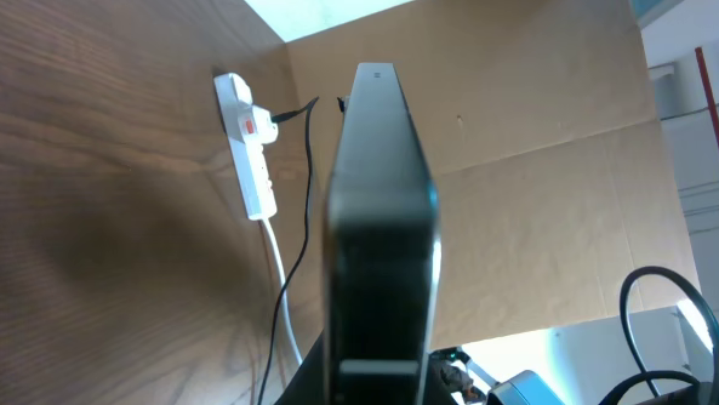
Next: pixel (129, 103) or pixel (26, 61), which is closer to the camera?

Pixel (26, 61)

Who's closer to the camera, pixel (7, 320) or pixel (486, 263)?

Pixel (7, 320)

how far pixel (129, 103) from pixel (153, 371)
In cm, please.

23.7 centimeters

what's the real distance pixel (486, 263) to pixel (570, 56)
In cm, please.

51.2 centimeters

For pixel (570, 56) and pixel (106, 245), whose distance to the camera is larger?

Pixel (570, 56)

